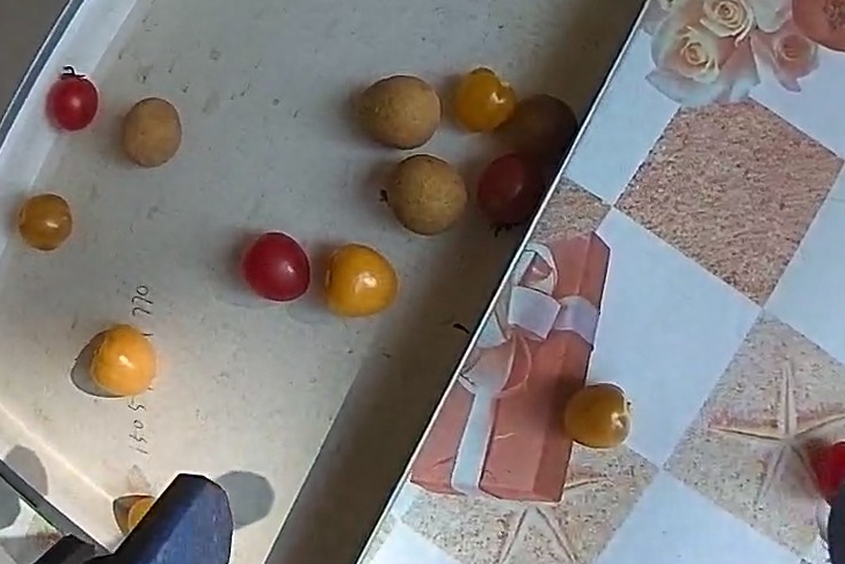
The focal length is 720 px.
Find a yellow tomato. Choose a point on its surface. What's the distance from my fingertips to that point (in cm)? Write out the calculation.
Where the fingertips would meet: at (534, 475), depth ≈ 12.9 cm
Yellow tomato: at (361, 284), depth ≈ 22.5 cm
Ahead = object depth - fingertip depth = 22.5 - 12.9 = 9.6 cm
Right of the fingertips ≈ -5.5 cm
Down from the fingertips ≈ -3.4 cm
Straight-line distance = √(ahead² + right² + down²) = √(9.6² + (-5.5)² + (-3.4)²) = 11.6 cm
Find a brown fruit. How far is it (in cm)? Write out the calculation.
Location: (425, 190)
Edges: (397, 166), (454, 222)
Size in the image = √((454 - 397)² + (222 - 166)²) = 80 px
True size ≈ 2.6 cm
Depth = focal length · true size / size in the image = 720 · 2.6 / 80 = 23.4 cm
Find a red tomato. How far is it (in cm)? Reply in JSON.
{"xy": [277, 268], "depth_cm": 22.8}
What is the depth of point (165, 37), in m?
0.26
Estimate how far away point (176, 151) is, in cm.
25.1
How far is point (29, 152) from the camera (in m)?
0.24
